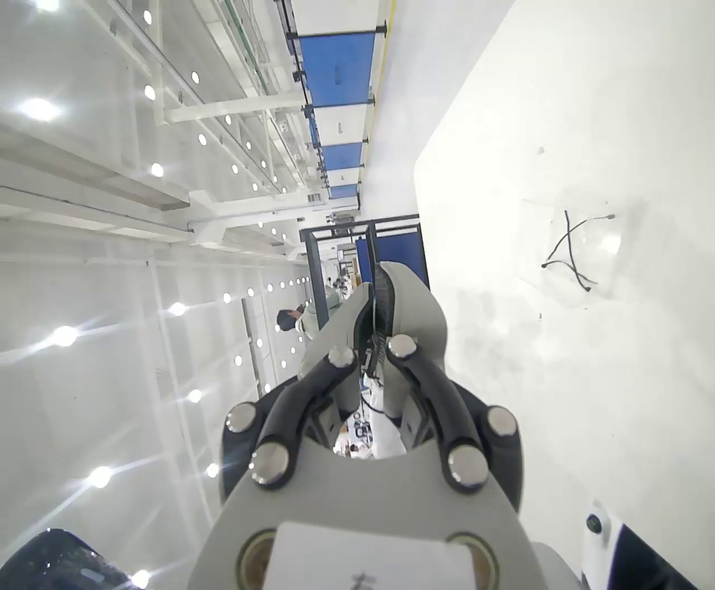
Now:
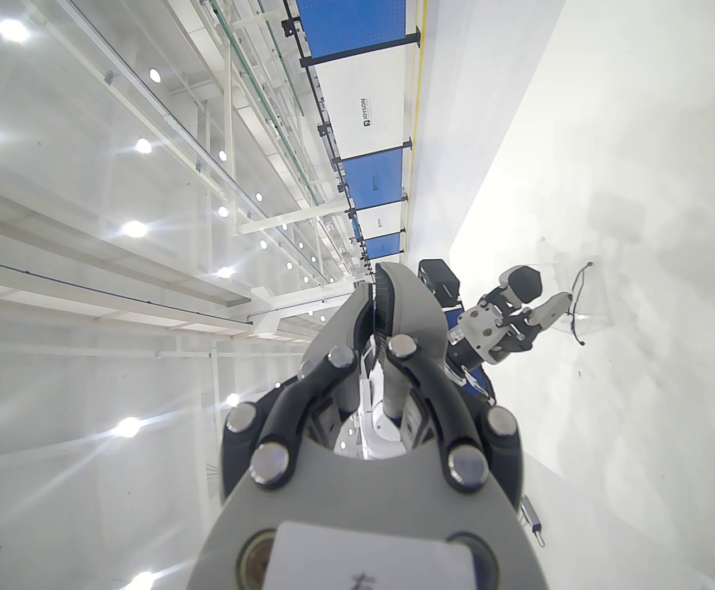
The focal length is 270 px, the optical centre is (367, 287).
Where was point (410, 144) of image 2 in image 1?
[384, 30]
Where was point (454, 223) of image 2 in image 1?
[422, 137]
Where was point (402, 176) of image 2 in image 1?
[371, 72]
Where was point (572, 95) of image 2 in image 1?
out of view
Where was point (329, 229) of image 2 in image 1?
[283, 130]
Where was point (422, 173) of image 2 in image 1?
[396, 70]
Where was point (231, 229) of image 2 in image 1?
[158, 114]
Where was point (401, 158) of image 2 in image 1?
[372, 47]
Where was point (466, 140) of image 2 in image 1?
[451, 32]
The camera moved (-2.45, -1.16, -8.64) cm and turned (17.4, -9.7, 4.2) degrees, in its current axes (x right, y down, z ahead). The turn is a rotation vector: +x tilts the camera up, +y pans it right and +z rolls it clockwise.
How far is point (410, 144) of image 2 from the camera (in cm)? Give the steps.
In image 1: (384, 30)
Lens distortion: too large to triangulate
Depth by eye ≈ 384.0 cm
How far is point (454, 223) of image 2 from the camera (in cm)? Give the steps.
In image 1: (422, 137)
Lens distortion: small
Without the rotation = (422, 137) rotated by (-17.4, 9.7, -4.2) degrees = (455, 223)
Shift in x = 455 − 454 = 1 px, too small to triangulate
Depth by eye ≈ 292.7 cm
